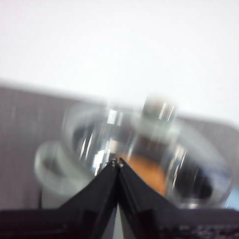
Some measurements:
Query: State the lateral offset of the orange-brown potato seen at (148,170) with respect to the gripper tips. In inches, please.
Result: Right 2.0 in
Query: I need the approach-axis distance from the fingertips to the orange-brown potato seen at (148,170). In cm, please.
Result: Around 19.9 cm
